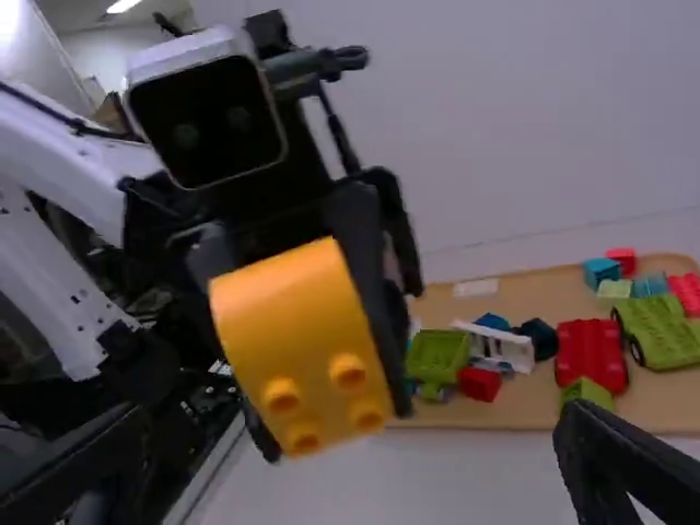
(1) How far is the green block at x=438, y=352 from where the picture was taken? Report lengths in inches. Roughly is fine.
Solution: about 19 inches
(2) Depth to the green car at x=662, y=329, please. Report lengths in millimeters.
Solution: about 415 millimeters
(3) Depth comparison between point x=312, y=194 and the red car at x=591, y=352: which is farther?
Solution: the red car at x=591, y=352
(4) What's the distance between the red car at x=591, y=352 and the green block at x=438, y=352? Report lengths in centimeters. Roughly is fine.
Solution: about 15 centimeters
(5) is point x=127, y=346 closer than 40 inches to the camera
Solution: yes
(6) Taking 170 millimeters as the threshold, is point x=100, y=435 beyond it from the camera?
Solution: no
